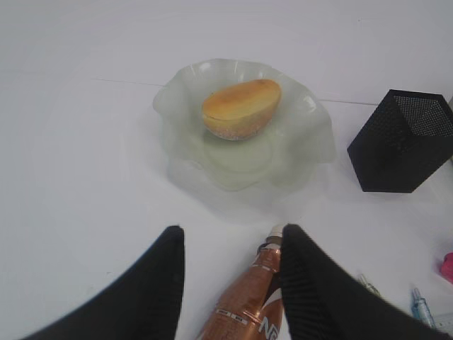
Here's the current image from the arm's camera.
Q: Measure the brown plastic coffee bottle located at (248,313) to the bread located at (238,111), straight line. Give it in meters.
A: Close to 0.221 m.
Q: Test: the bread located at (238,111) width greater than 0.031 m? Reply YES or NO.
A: YES.
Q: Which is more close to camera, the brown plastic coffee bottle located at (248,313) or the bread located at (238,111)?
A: The brown plastic coffee bottle is in front.
